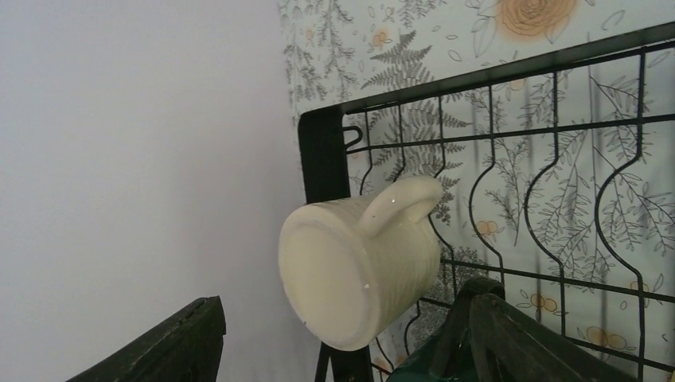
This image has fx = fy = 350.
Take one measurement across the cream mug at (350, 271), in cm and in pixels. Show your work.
Real span: about 12.1 cm
Endpoints: (284, 290), (439, 248)
Span in the image = sqrt((439 - 284)^2 + (290 - 248)^2) = 161 px
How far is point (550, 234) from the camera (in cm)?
22.5
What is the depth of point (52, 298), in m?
0.260
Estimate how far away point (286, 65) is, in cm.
39.5
